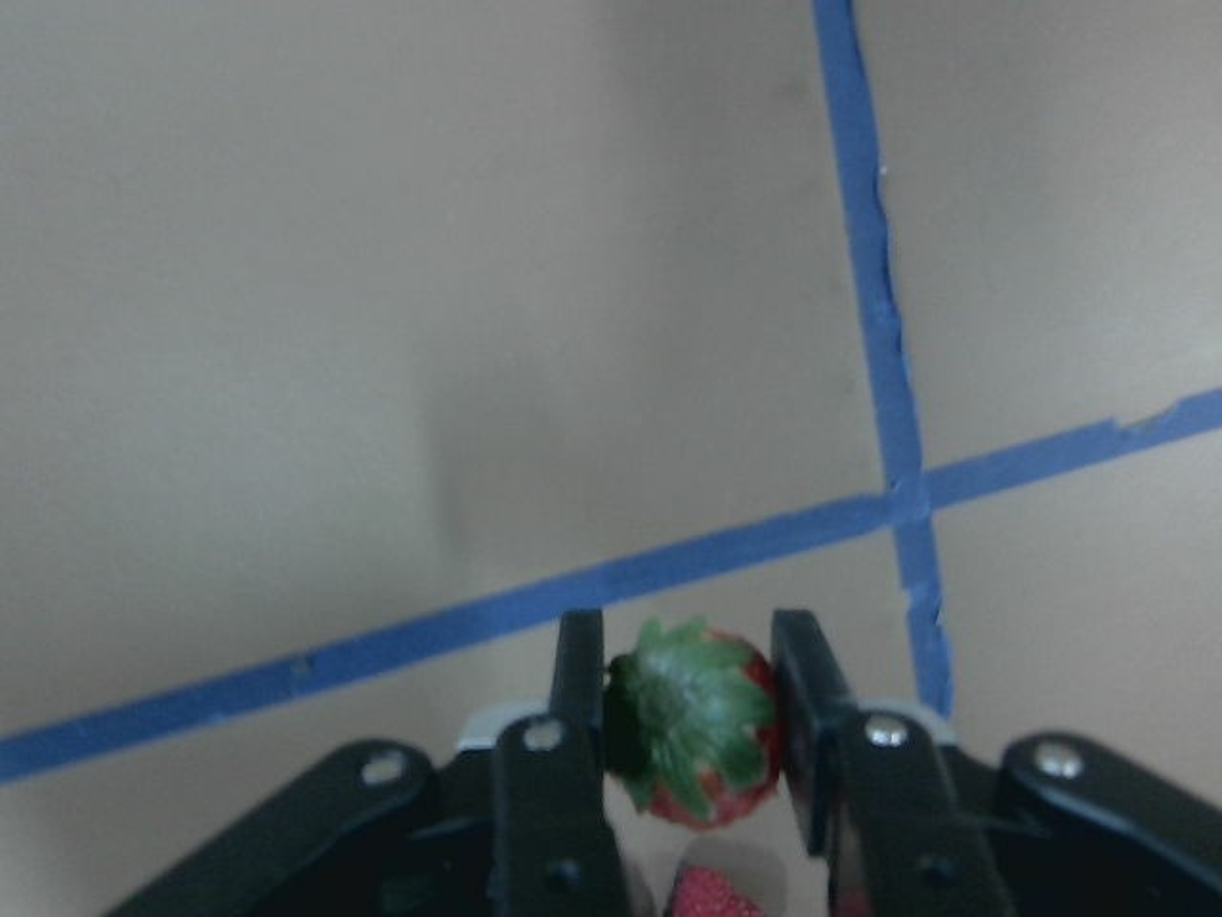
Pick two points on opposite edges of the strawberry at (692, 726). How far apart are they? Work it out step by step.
Actual size ≈ 3.2 cm
Endpoints: (692, 621), (692, 826)
Size in pixels = 826 - 621 = 205 px
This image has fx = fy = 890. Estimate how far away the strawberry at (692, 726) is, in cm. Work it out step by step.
Depth = focal length · actual size / size in pixels = 890 · 3.2 / 205 = 13.9 cm
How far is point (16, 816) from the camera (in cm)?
18.3
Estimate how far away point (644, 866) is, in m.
0.212
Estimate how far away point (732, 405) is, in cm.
19.2
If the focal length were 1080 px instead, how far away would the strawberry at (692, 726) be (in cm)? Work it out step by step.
Depth = focal length · actual size / size in pixels = 1080 · 3.2 / 205 = 16.9 cm
